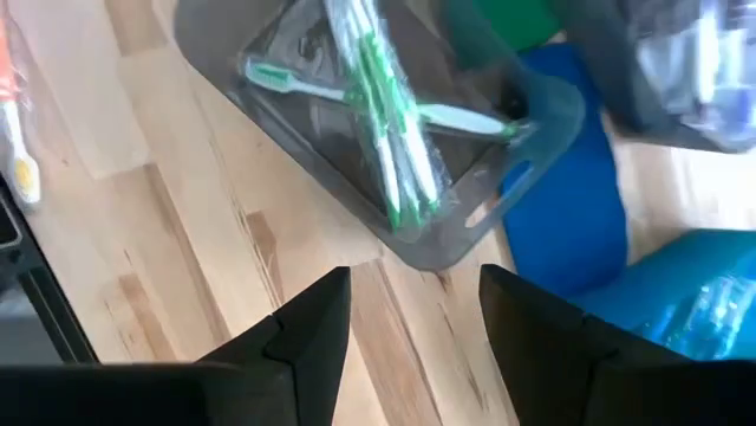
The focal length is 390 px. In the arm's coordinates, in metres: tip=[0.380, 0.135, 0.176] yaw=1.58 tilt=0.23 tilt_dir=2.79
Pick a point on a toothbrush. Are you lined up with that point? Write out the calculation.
Toothbrush: pixel (25, 167)
Where the gripper would land: (380, 205)
Gap right in the image: about -0.238 m
Gap up in the image: about 0.028 m
Image right, in the arm's axes = (cos(yaw), sin(yaw)) = (cos(1.58), sin(1.58)) = (-0.009, 1.000)
Image up, in the arm's axes = (-sin(yaw), cos(yaw)) = (-1.000, -0.009)
Move = gap right * image right + gap up * image up = -0.238 * (-0.009, 1.000) + 0.028 * (-1.000, -0.009) = (-0.026, -0.238) m
Goal = tip + move = (0.380, 0.135) + (-0.026, -0.238) = (0.354, -0.103) m
Distance to move = sqrt((-0.026)^2 + (-0.238)^2) = 0.239 m
Lined up (within 0.02 m)? 0.239 >= 0.02, so no
